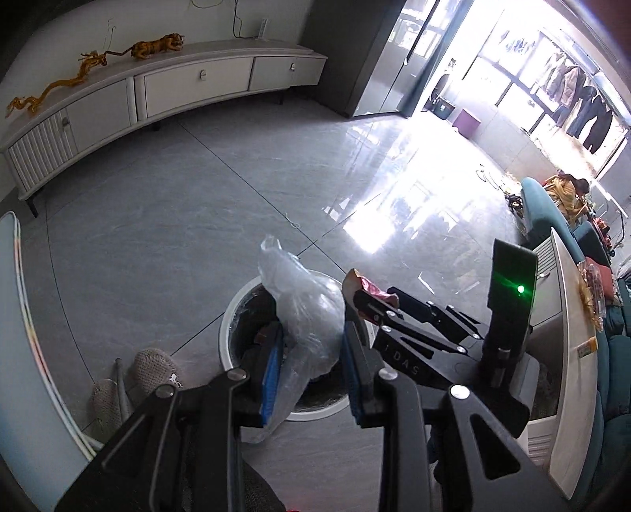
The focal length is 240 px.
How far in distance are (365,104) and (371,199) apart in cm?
88.1

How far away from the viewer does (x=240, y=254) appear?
2.284 ft

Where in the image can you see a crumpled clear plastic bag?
(304, 303)

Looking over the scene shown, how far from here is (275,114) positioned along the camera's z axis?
3.978ft

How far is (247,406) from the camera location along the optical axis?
0.063 m

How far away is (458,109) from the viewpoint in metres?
2.430

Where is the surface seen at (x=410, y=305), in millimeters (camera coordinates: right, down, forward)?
(95, 38, 219)

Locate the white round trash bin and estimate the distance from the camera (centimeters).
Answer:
[233, 315], 34.4 centimeters

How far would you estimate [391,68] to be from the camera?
3.814 feet

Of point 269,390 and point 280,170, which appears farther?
point 280,170

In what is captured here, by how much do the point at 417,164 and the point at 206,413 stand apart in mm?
1659

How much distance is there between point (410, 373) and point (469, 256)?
118.6cm

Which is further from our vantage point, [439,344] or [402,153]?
[402,153]

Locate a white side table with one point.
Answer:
[568, 339]

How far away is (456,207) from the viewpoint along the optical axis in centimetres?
126.3

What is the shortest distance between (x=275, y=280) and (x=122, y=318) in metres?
0.627

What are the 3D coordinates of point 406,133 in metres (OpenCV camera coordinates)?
(0.761, -1.071, 1.654)

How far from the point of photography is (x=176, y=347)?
0.510 metres

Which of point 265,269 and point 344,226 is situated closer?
point 265,269

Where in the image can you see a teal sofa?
[560,221]

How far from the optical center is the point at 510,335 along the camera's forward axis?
9.4cm
